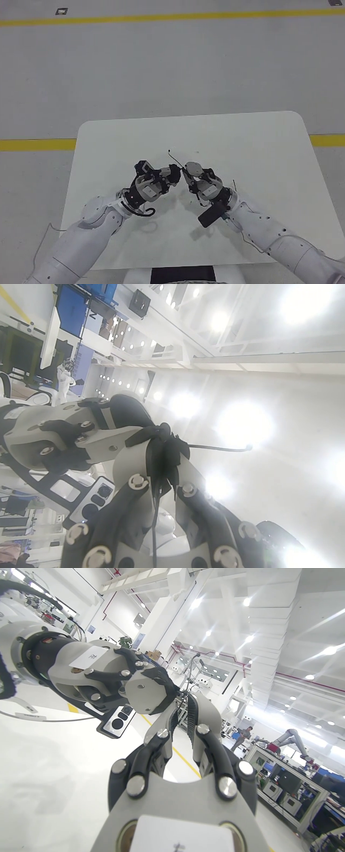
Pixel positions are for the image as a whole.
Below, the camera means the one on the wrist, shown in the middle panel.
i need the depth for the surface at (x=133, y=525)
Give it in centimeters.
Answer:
Maybe 7.6 cm.
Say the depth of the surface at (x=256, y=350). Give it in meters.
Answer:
Depth: 4.562 m.
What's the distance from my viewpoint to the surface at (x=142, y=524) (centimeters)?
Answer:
The depth is 8.2 cm.
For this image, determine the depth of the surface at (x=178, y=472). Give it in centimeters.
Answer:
About 9.5 cm from the camera.
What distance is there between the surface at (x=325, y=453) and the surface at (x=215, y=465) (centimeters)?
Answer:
Estimated: 215.9 cm.
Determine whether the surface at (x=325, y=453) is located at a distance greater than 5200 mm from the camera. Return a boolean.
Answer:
False
